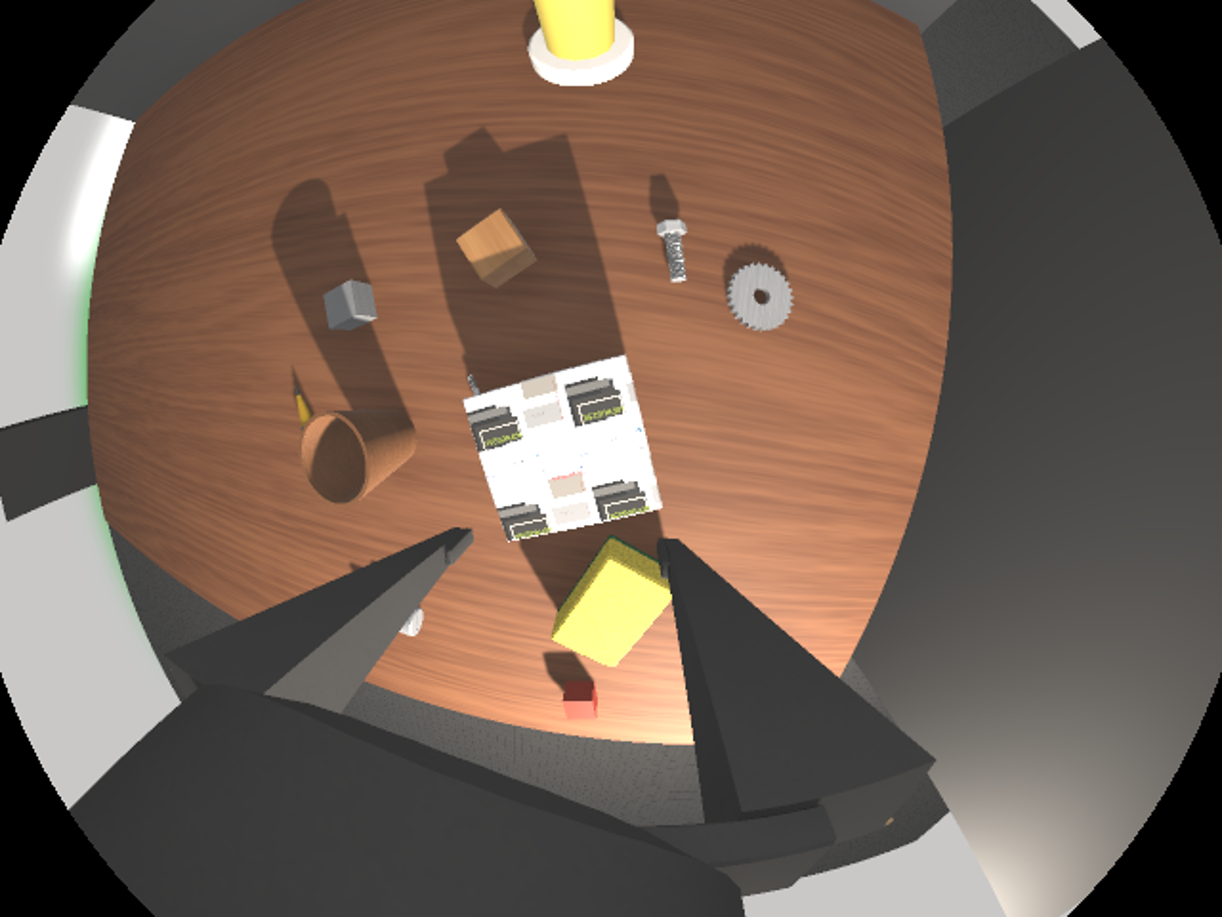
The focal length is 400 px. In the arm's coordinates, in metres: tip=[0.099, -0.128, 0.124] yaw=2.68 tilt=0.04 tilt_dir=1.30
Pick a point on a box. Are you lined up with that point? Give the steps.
Box: at (564, 449)
Going straight down, the gripper lands at: (589, 459)
Error right in the image ≈ -0.014 m
Error up in the image ≈ 0.006 m
Image right, in the arm's axes = (cos(yaw), sin(yaw)) = (cos(2.68), sin(2.68)) = (-0.895, 0.445)
Image up, in the arm's axes = (-sin(yaw), cos(yaw)) = (-0.445, -0.895)
Move = error right × image right + error up × image up = -0.014 × (-0.895, 0.445) + 0.006 × (-0.445, -0.895) = (0.010, -0.012) m
Goal = tip + move = (0.099, -0.128) + (0.010, -0.012) = (0.109, -0.140) m
Distance to move = √(0.010² + (-0.012)²) = 0.016 m
Lined up (within 0.02 m)? 0.016 < 0.02, so yes
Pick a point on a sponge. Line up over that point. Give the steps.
Sponge: at (611, 602)
Going straight down, the gripper lands at: (589, 459)
Error right in the image ≈ 0.015 m
Error up in the image ≈ -0.118 m
Image right, in the arm's axes = (cos(yaw), sin(yaw)) = (cos(2.68), sin(2.68)) = (-0.895, 0.445)
Image up, in the arm's axes = (-sin(yaw), cos(yaw)) = (-0.445, -0.895)
Move = error right × image right + error up × image up = 0.015 × (-0.895, 0.445) + (-0.118) × (-0.445, -0.895) = (0.039, 0.112) m
Goal = tip + move = (0.099, -0.128) + (0.039, 0.112) = (0.138, -0.016) m
Distance to move = √(0.039² + 0.112²) = 0.119 m
Already lined up (within 0.02 m)? 0.119 ≥ 0.02, so no
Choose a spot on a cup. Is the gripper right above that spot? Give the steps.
Cup: at (344, 457)
Going straight down, the gripper lands at: (589, 459)
Error right in the image ≈ -0.197 m
Error up in the image ≈ -0.010 m
Image right, in the arm's axes = (cos(yaw), sin(yaw)) = (cos(2.68), sin(2.68)) = (-0.895, 0.445)
Image up, in the arm's axes = (-sin(yaw), cos(yaw)) = (-0.445, -0.895)
Move = error right × image right + error up × image up = -0.197 × (-0.895, 0.445) + (-0.010) × (-0.445, -0.895) = (0.181, -0.079) m
Goal = tip + move = (0.099, -0.128) + (0.181, -0.079) = (0.280, -0.207) m
Distance to move = √(0.181² + (-0.079)²) = 0.197 m
Lined up (within 0.02 m)? 0.197 ≥ 0.02, so no
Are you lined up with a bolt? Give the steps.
Bolt: at (673, 247)
Going straight down, the gripper lands at: (589, 459)
Error right in the image ≈ 0.053 m
Error up in the image ≈ 0.143 m
Image right, in the arm's axes = (cos(yaw), sin(yaw)) = (cos(2.68), sin(2.68)) = (-0.895, 0.445)
Image up, in the arm's axes = (-sin(yaw), cos(yaw)) = (-0.445, -0.895)
Move = error right × image right + error up × image up = 0.053 × (-0.895, 0.445) + 0.143 × (-0.445, -0.895) = (-0.111, -0.104) m
Goal = tip + move = (0.099, -0.128) + (-0.111, -0.104) = (-0.012, -0.232) m
Distance to move = √((-0.111)² + (-0.104)²) = 0.152 m
Lined up (within 0.02 m)? 0.152 ≥ 0.02, so no
